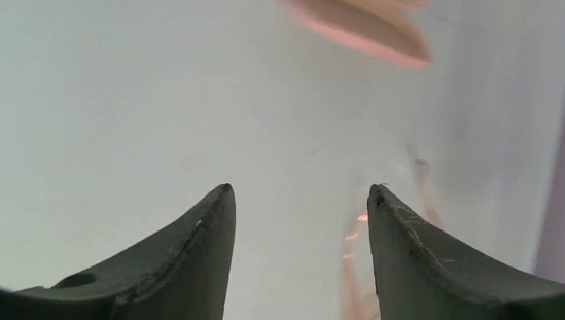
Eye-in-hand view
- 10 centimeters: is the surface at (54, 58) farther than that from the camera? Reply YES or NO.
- YES
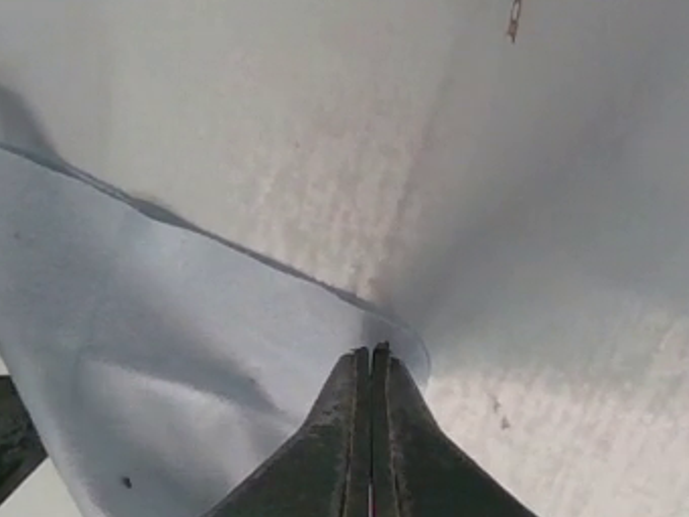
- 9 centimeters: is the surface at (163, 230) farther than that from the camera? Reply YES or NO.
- YES
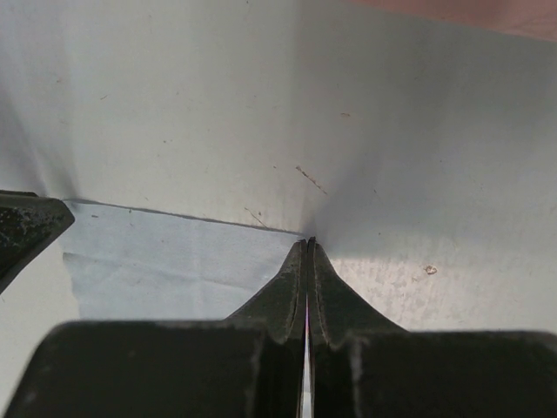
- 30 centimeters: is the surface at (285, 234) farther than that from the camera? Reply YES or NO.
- NO
